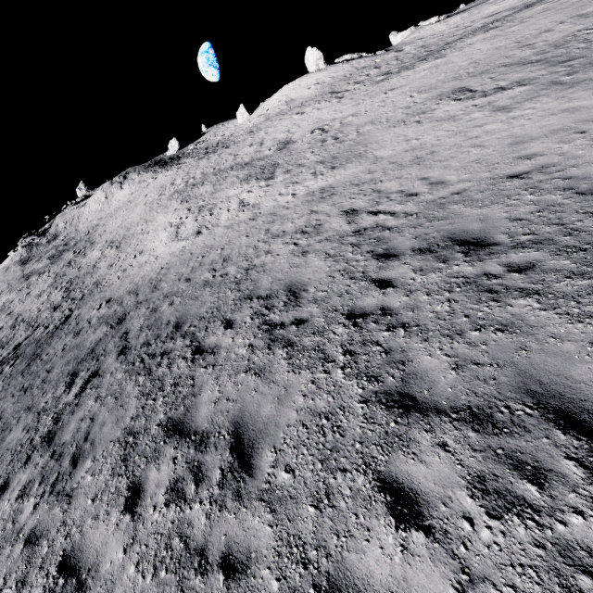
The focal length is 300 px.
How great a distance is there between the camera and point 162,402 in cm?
636

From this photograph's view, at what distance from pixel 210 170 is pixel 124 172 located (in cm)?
3425

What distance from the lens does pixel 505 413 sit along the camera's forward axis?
3287 mm

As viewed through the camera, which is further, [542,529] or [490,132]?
[490,132]

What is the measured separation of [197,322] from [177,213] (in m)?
19.3

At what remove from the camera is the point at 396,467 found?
11.0ft

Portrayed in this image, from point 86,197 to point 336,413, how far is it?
6275 cm

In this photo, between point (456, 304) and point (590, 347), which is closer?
point (590, 347)

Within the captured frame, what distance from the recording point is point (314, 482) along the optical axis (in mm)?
3613

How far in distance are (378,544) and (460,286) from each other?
4.05 m

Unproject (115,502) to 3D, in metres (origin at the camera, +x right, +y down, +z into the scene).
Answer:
(-2.89, 3.29, 4.73)

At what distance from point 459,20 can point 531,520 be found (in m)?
47.0

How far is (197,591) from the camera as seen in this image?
10.6 feet

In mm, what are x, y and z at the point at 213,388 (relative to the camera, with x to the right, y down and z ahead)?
(-1669, 1856, 5969)

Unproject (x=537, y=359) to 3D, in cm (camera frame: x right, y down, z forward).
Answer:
(293, 77, 360)

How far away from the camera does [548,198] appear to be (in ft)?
20.1

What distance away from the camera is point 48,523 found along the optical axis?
16.4ft

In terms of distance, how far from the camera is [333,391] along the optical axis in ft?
15.1

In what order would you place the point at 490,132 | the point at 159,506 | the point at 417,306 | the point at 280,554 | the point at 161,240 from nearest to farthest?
the point at 280,554 < the point at 159,506 < the point at 417,306 < the point at 490,132 < the point at 161,240

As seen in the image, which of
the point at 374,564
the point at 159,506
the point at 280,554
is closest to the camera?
the point at 374,564

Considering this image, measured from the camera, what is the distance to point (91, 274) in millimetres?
22188

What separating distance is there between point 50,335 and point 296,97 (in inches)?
1557
